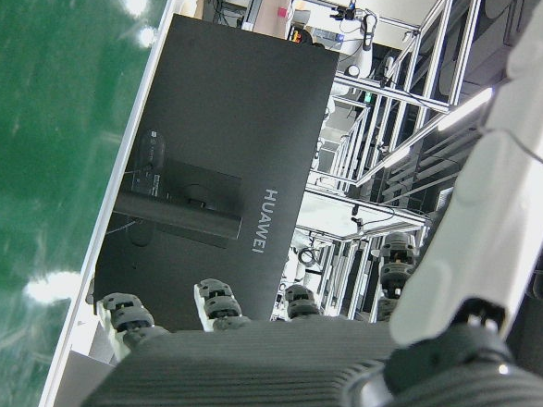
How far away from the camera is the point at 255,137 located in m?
0.641

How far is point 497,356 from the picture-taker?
0.218ft

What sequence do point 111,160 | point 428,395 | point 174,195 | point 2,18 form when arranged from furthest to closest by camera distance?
point 174,195
point 111,160
point 2,18
point 428,395

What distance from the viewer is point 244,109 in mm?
636

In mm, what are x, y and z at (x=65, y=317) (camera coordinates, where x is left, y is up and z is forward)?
(119, -66, 247)

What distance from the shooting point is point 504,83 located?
7.6cm

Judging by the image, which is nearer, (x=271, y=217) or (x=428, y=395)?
(x=428, y=395)

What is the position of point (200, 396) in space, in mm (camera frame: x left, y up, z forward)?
(13, -36, 79)

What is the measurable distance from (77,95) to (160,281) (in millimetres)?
567

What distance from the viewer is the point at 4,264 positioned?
0.552 ft

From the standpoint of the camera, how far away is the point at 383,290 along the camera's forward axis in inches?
7.01

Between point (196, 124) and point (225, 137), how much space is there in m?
0.048

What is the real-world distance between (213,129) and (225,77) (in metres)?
0.078

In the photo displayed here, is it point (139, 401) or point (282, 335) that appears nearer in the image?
point (139, 401)

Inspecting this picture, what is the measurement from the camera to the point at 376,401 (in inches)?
2.98

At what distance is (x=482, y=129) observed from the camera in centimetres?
7.6

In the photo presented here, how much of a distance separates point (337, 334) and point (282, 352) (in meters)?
0.015

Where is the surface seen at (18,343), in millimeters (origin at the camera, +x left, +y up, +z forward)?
(118, -65, 199)

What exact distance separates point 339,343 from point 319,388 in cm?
1.7

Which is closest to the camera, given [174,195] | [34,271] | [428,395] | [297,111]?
[428,395]

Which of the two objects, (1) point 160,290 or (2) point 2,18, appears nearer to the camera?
(2) point 2,18

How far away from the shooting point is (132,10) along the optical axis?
22.3 centimetres

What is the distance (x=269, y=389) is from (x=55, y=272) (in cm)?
17.7
